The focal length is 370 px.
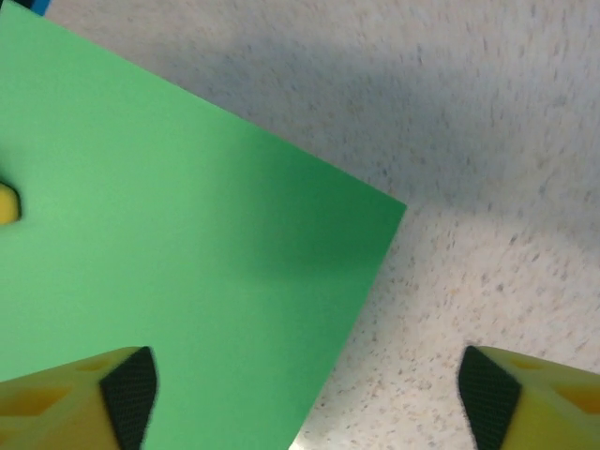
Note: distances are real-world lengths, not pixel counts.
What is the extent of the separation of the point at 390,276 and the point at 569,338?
10.8cm

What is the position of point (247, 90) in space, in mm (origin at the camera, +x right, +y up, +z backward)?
(-52, 134, -354)

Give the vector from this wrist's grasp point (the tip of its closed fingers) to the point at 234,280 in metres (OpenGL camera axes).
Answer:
(-0.032, 0.010, -0.078)

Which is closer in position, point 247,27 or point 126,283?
point 126,283

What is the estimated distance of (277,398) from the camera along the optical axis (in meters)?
0.183

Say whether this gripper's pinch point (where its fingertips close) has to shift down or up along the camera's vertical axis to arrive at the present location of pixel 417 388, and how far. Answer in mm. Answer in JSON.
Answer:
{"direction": "down", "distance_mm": 68}

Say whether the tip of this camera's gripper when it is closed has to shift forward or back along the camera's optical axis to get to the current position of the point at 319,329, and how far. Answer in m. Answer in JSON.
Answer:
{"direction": "forward", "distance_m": 0.083}

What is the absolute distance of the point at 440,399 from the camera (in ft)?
0.750

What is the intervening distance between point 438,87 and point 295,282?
0.197m

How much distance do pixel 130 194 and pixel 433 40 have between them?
0.832 ft

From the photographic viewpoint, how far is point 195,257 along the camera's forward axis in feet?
0.555

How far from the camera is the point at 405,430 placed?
23.3 centimetres

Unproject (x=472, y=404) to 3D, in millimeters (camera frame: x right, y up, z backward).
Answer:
(41, -42, -87)

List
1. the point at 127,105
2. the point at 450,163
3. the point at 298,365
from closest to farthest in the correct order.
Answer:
the point at 127,105
the point at 298,365
the point at 450,163

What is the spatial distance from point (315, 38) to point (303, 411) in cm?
30.4

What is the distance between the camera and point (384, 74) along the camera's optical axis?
0.970 ft

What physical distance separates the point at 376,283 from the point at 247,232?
0.128m

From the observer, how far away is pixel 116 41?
0.468m

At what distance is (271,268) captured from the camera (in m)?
0.171

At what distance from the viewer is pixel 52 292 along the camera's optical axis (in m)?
0.170

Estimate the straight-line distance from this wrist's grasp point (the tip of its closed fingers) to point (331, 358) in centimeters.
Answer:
9.3

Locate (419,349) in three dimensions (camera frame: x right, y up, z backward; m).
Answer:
(0.078, -0.079, -0.240)

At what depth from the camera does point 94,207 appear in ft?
0.538

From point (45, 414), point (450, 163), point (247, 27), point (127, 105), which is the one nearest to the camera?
point (45, 414)

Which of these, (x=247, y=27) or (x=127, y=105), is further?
(x=247, y=27)

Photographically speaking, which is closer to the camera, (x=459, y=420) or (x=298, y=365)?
(x=298, y=365)

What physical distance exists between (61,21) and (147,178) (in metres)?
0.556
